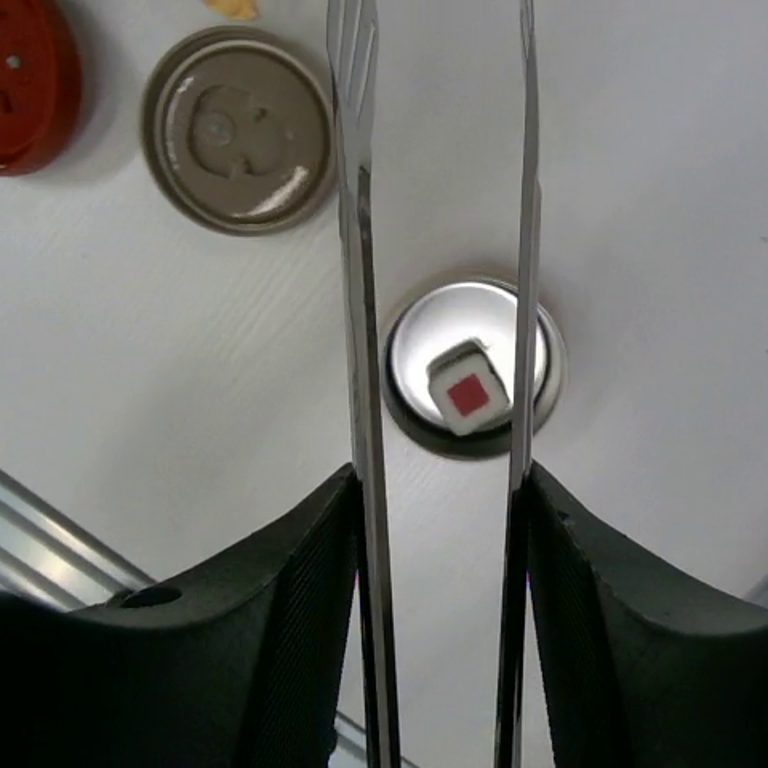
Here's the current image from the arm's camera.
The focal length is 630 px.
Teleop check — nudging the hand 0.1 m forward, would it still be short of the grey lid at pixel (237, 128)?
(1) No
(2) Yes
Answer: 2
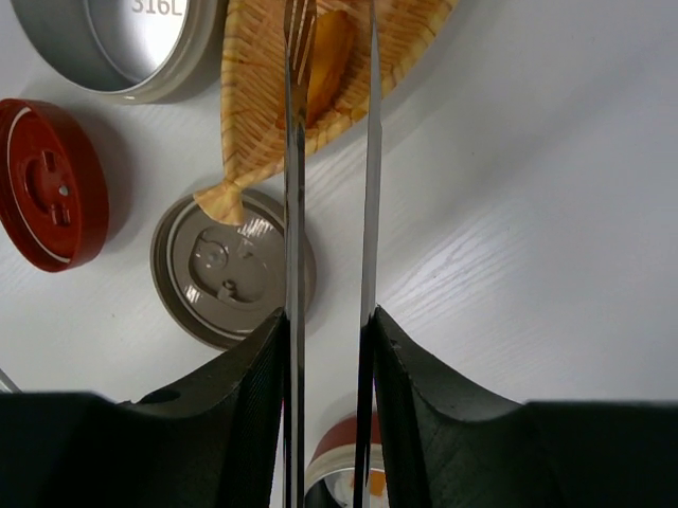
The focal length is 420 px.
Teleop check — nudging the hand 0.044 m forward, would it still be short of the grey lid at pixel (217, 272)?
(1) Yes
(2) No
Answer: 1
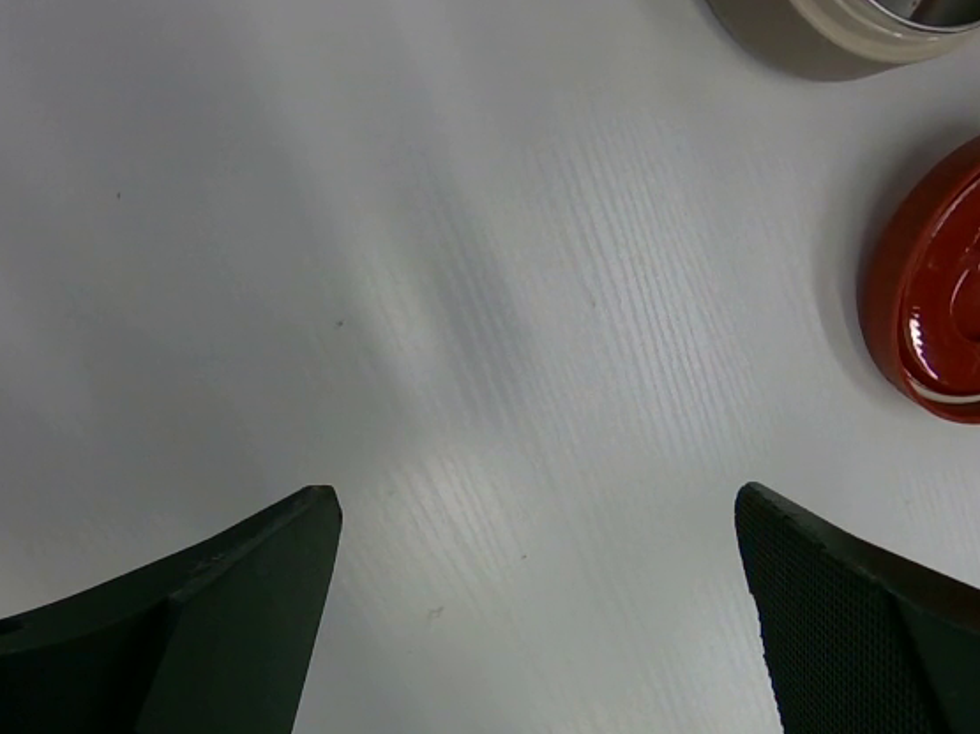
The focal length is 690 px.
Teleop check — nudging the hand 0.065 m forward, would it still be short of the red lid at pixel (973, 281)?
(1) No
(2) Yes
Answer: 2
